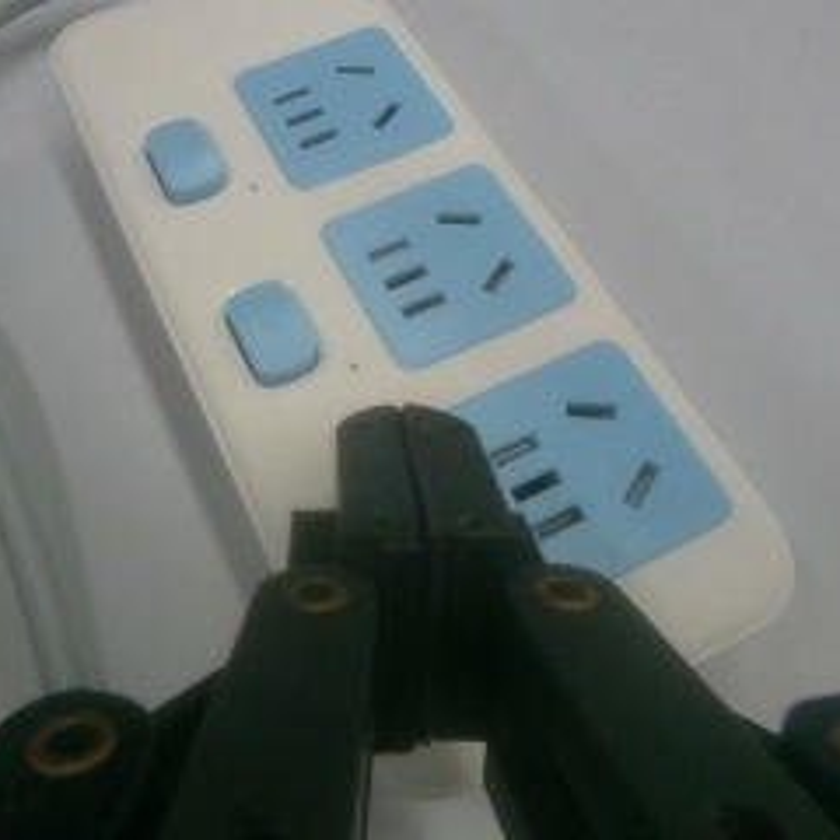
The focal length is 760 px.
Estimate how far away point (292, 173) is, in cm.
14.2
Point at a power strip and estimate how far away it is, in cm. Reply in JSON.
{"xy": [365, 271], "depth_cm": 13.2}
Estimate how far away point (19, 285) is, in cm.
16.8
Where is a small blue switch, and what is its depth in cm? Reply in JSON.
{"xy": [180, 148], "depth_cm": 14.2}
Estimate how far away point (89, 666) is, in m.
0.135
